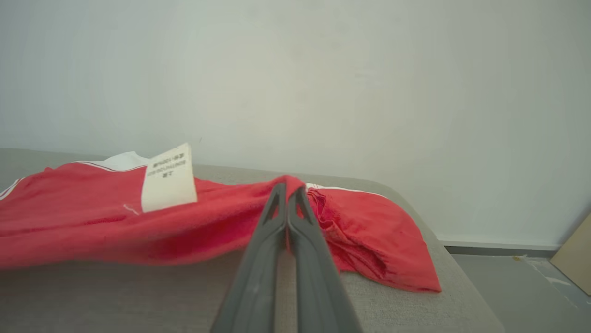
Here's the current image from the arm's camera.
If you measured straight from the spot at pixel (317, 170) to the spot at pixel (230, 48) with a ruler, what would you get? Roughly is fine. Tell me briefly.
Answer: About 14 in.
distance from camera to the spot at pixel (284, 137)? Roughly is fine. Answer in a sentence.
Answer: It's 23 in away.
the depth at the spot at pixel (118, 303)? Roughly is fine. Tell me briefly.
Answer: Looks like 8 in.
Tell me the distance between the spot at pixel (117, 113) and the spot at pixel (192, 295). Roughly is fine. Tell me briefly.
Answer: Straight line: 23 in.
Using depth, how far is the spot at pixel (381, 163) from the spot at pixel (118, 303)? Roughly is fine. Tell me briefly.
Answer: Estimated: 24 in.
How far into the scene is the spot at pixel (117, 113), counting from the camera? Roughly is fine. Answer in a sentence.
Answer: The depth is 22 in.
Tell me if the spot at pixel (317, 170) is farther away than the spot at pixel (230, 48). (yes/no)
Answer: Yes.
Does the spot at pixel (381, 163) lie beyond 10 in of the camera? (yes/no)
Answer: Yes.
